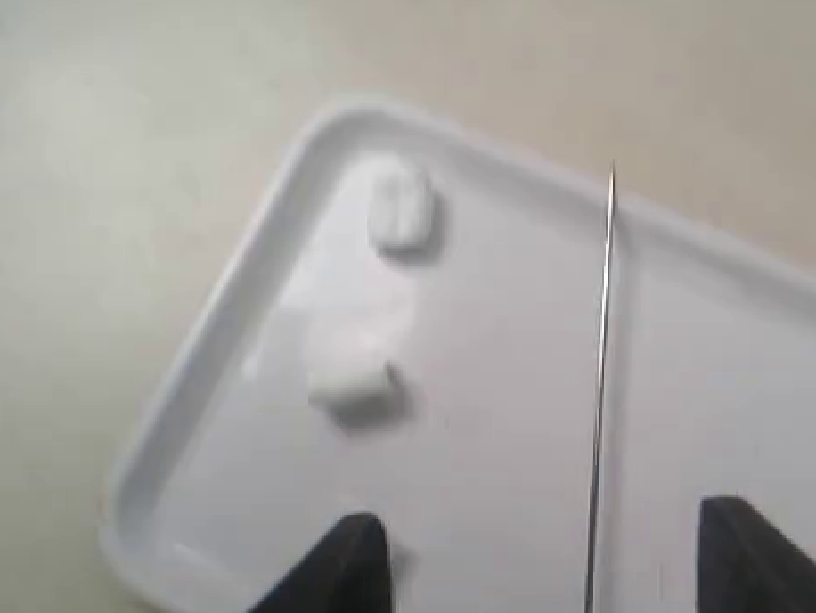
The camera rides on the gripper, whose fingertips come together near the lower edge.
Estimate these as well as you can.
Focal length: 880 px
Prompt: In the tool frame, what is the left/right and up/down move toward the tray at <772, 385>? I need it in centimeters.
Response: You'd move 8.6 cm right and 5.3 cm down.

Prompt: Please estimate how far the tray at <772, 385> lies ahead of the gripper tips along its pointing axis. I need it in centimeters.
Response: Roughly 18.7 cm.

